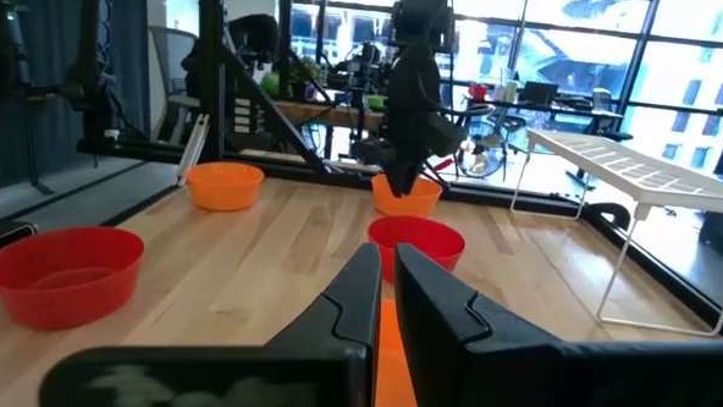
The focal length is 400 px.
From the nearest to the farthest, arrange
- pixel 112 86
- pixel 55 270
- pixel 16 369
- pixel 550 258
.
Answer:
pixel 16 369, pixel 55 270, pixel 550 258, pixel 112 86

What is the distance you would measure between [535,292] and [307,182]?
0.458 meters

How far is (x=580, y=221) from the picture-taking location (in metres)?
0.731

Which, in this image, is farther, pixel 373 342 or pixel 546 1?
pixel 546 1

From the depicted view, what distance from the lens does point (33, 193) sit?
244.0 cm

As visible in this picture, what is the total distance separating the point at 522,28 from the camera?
3564mm

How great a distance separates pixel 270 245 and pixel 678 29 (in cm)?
448.0

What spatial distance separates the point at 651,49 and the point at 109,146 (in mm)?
4355

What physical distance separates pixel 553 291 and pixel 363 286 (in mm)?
476

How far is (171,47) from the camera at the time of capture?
2.384m

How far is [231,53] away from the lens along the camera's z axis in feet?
2.333

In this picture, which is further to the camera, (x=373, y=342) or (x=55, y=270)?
(x=55, y=270)

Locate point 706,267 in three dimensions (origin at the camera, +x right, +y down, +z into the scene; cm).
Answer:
(241.8, 44.6, 279.0)

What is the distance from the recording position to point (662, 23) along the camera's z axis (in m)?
3.502

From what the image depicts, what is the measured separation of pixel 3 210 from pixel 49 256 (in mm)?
2541

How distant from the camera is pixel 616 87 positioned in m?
3.658

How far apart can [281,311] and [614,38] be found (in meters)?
4.261

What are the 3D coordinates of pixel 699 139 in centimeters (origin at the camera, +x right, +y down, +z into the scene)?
(310.9, -58.4, 364.5)

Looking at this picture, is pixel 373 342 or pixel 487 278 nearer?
pixel 373 342

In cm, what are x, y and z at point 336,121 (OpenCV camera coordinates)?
(-11.1, -36.2, 175.8)

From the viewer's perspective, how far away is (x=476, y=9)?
355.2cm

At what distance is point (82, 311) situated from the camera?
1.088 ft

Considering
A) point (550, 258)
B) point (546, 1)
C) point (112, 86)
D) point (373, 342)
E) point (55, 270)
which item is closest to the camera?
point (373, 342)
